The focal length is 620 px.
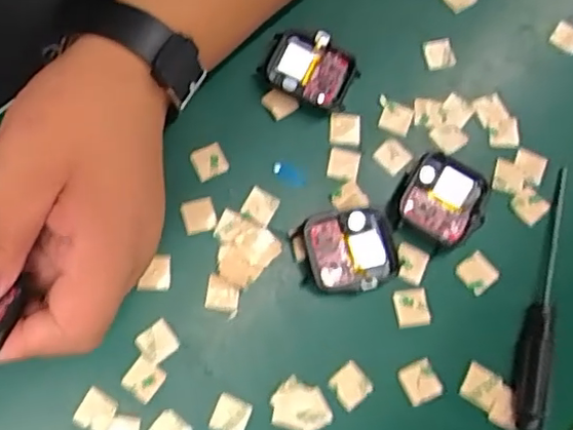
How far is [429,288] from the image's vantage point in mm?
328

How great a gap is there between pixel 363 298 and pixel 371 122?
0.093m

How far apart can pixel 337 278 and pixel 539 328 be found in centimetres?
9.6

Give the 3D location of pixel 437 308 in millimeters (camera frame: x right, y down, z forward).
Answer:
(68, 44, 326)

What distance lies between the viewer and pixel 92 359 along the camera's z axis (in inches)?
11.03

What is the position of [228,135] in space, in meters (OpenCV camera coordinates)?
(-0.033, -0.042, 0.325)

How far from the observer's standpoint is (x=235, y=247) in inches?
12.07

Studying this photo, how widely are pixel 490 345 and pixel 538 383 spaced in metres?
0.024

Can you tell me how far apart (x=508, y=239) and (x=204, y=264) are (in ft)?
0.507

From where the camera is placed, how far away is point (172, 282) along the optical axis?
0.979 ft

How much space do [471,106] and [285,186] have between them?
0.371 ft

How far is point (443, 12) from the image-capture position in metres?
0.370

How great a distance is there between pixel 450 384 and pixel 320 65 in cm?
17.0

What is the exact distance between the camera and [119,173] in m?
0.233

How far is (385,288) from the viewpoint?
0.320 m

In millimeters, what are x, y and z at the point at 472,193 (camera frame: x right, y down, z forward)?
(88, -12, 336)

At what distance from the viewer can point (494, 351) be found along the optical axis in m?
0.325

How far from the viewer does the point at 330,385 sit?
0.303 metres
